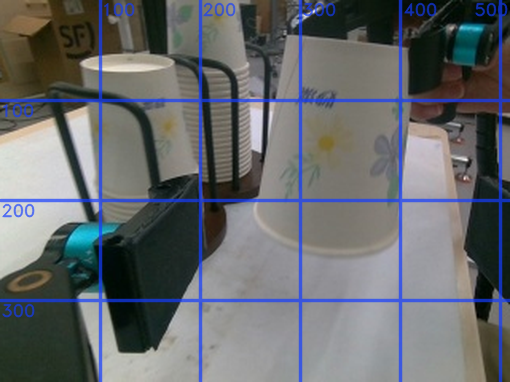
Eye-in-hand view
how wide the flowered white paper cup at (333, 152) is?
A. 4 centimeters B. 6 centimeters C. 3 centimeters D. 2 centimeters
B
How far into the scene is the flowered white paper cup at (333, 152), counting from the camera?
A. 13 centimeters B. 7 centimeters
A
